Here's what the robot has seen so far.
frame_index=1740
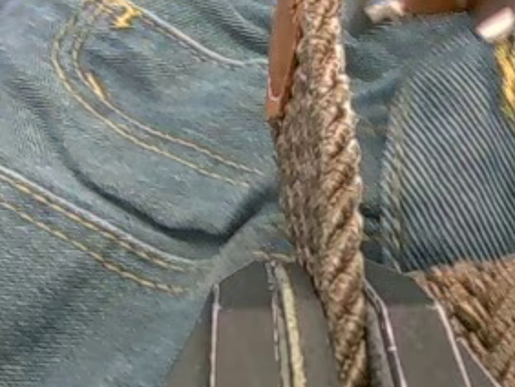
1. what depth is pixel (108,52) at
0.197 metres
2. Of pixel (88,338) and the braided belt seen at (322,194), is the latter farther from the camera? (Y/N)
N
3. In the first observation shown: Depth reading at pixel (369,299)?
0.074 metres
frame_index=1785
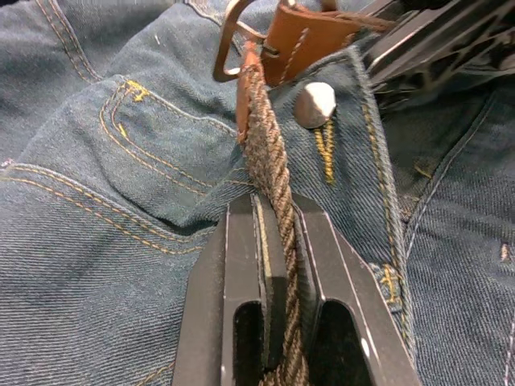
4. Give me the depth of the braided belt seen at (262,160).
0.088 metres
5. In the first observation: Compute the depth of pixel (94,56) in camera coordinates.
0.196 metres
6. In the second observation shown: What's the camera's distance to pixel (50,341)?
0.096 metres
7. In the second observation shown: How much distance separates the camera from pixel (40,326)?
0.098 metres
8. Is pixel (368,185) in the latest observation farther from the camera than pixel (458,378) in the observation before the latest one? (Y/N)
Y
